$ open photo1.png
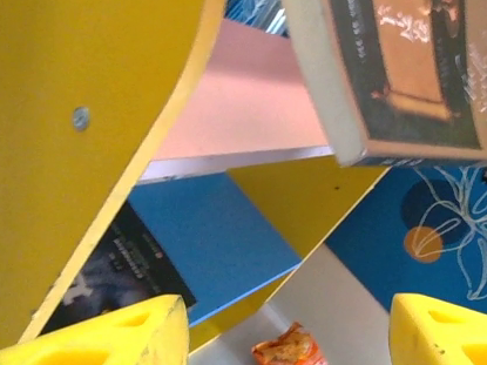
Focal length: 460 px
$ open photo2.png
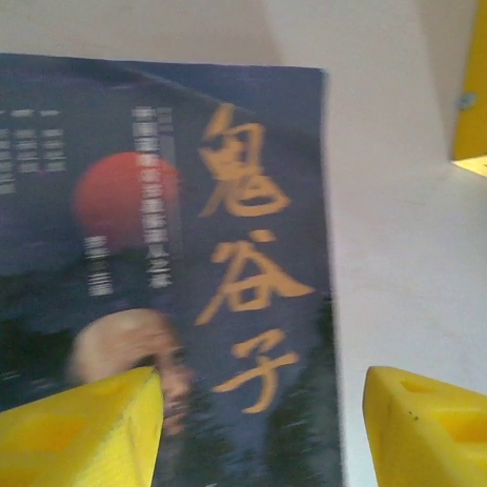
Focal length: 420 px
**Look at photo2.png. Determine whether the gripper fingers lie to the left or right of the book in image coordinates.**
right

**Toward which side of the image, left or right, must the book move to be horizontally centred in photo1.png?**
left

